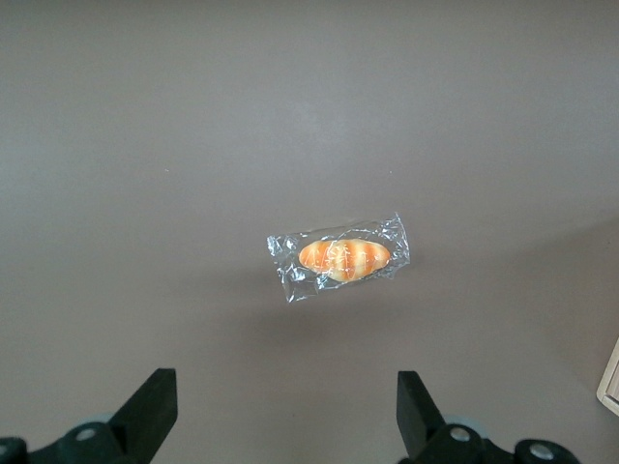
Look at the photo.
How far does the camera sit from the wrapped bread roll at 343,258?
21 inches
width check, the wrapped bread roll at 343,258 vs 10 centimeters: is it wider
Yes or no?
No
